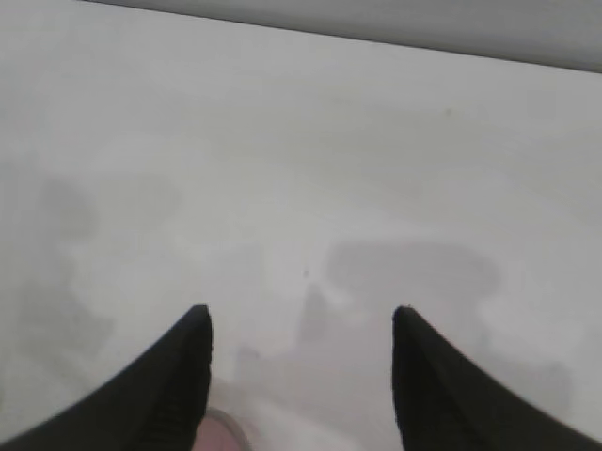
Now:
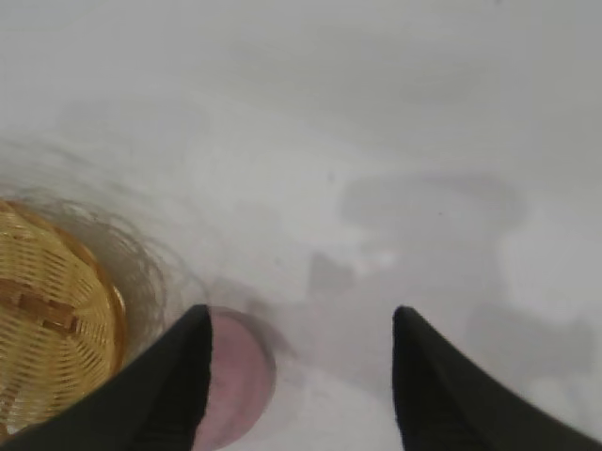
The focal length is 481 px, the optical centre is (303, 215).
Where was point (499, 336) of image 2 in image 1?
hidden
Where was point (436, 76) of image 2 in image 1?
[398, 177]
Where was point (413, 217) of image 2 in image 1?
[385, 308]
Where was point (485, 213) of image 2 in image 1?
[452, 303]
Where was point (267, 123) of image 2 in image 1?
[245, 221]
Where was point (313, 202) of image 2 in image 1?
[290, 296]
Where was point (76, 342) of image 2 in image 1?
out of view
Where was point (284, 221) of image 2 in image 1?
[262, 315]
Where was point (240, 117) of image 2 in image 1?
[219, 216]
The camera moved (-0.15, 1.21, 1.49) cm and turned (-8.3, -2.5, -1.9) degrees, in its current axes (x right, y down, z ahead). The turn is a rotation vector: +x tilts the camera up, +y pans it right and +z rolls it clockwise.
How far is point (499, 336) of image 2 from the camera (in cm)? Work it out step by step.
In image 1: hidden, so can't triangulate
Depth by eye ≈ 22.0 cm
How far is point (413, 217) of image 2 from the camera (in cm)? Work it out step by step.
In image 1: (385, 308)
Lens distortion: small
Without the rotation = (385, 308) rotated by (8.3, 2.5, 1.9) degrees = (403, 241)
Disparity in y = 241 − 217 = 24 px
Pixels from centre = 241 − 215 = 26 px
Depth = (focal length × move down − pixels from centre × move ahead) / disparity = (481 × 1.21 − 26 × 1.49) / 24 = (582.01 − 38.74) / 24 = 543.27 / 24 = 22.6 cm
